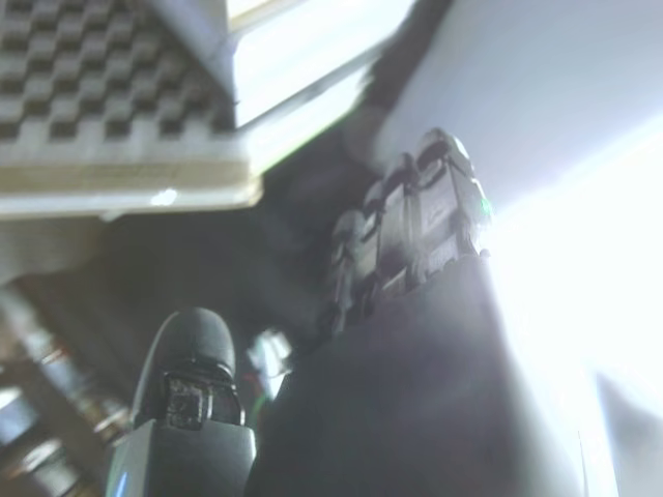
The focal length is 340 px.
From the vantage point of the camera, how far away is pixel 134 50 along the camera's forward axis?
210mm

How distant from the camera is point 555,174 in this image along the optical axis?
34.4 centimetres

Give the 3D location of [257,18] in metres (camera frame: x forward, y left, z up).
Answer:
(0.158, 0.045, 0.115)

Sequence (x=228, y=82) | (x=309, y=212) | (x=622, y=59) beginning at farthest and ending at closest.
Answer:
(x=309, y=212) → (x=622, y=59) → (x=228, y=82)

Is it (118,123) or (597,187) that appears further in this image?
(597,187)

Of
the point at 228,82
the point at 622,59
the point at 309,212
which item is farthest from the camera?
the point at 309,212

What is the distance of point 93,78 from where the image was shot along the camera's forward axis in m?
0.20

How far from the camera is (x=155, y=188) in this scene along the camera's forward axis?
19.9 cm

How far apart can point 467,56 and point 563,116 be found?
0.11 m

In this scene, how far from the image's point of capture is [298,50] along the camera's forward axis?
0.19 meters

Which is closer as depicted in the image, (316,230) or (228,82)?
(228,82)

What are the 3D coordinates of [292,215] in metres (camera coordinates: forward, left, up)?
(0.633, 0.115, 0.090)

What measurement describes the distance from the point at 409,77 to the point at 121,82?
318mm

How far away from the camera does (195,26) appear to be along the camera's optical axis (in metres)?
0.17

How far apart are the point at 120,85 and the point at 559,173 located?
0.37 m

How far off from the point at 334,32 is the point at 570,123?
0.757ft

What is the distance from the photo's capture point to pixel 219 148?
0.714 feet

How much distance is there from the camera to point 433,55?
1.218 ft

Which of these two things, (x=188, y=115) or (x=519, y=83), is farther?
(x=519, y=83)

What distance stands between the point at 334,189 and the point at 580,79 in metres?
0.41

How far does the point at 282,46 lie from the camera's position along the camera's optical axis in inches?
6.98

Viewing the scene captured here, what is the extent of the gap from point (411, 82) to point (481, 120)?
0.10 m

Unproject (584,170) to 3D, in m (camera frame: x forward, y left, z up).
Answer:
(0.321, -0.218, 0.089)
